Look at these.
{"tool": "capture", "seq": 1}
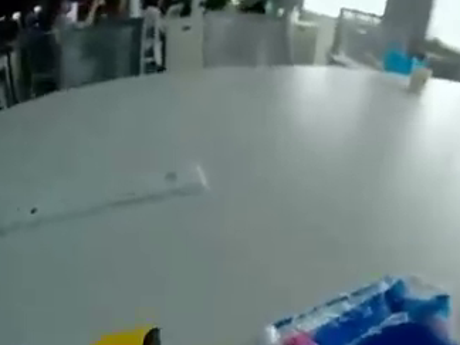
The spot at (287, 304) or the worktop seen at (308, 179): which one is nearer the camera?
spot at (287, 304)

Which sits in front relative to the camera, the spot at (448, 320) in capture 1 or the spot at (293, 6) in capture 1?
spot at (448, 320) in capture 1

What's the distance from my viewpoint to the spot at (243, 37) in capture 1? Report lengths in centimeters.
136.5

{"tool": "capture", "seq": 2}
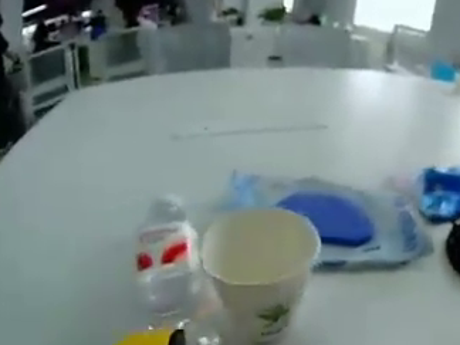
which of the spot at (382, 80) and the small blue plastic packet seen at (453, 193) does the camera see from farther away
spot at (382, 80)

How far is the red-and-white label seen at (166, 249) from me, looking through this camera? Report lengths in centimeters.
21.3

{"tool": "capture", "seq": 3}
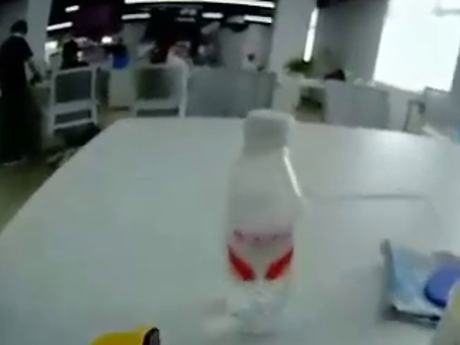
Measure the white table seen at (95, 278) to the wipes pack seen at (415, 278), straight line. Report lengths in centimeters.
34.9

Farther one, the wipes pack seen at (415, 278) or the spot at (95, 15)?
spot at (95, 15)

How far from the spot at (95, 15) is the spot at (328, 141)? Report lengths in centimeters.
326.7

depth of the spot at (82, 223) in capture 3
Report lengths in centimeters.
39.2

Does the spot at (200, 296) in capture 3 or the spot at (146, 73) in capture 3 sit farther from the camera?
spot at (146, 73) in capture 3

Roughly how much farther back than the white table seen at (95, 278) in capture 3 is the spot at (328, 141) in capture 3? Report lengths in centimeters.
53.9

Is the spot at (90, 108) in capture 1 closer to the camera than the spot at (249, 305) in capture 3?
No

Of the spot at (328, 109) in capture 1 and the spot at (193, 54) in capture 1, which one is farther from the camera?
spot at (193, 54) in capture 1

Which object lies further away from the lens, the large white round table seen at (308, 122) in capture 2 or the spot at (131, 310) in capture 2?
large white round table seen at (308, 122) in capture 2

